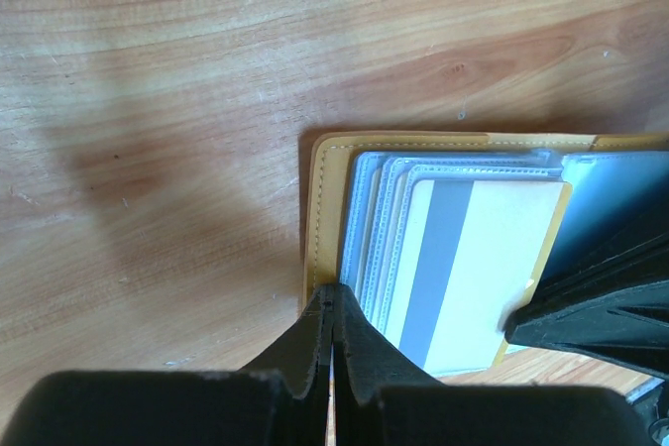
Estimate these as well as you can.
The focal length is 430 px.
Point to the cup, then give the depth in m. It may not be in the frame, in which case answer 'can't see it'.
can't see it
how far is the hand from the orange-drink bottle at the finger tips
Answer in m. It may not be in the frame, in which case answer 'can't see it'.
can't see it
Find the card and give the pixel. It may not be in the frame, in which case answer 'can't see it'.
x=488, y=268
